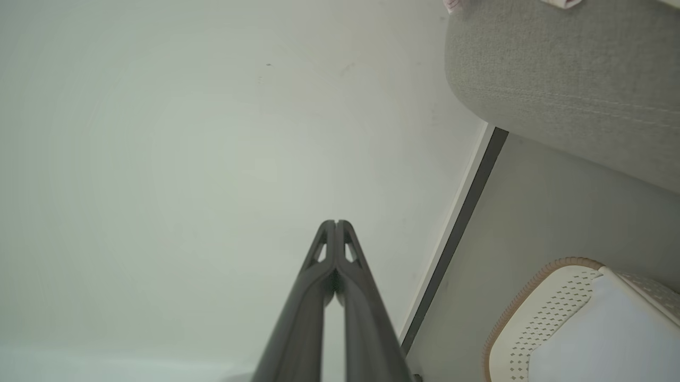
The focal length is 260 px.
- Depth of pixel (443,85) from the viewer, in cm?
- 58.1 centimeters
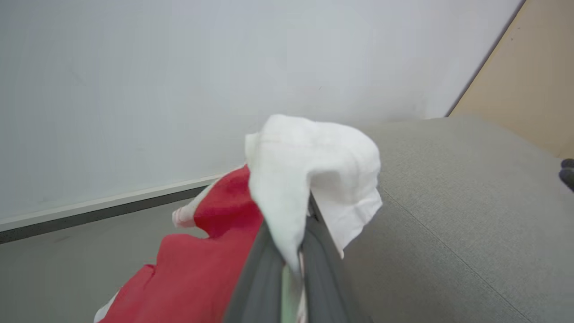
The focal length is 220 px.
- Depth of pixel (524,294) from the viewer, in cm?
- 28.2 centimeters
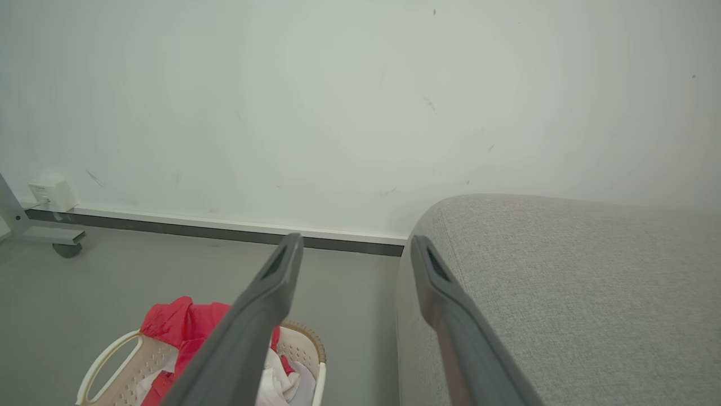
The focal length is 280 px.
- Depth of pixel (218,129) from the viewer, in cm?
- 65.4 centimeters
